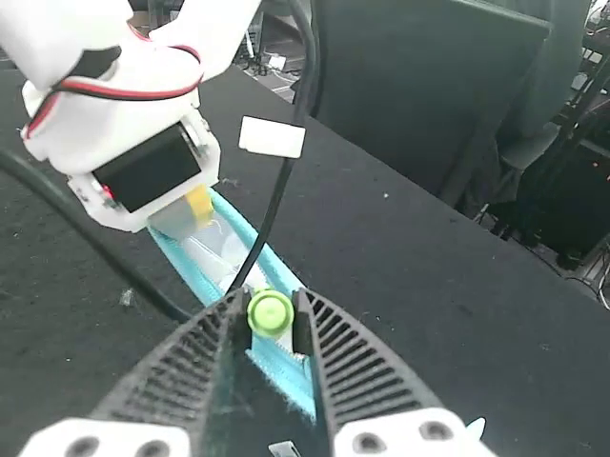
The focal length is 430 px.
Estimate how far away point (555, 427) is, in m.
0.332
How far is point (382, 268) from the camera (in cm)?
41.2
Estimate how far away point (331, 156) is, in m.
0.519
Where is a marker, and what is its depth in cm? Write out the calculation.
Location: (269, 310)
Endpoints: (265, 336), (274, 290)
Apparent span = sqrt((274 - 265)**2 + (336 - 290)**2) = 47 px
Physical span ~ 1.3 cm
Depth = focal length * physical span / apparent span = 430 * 1.3 / 47 = 11.9 cm
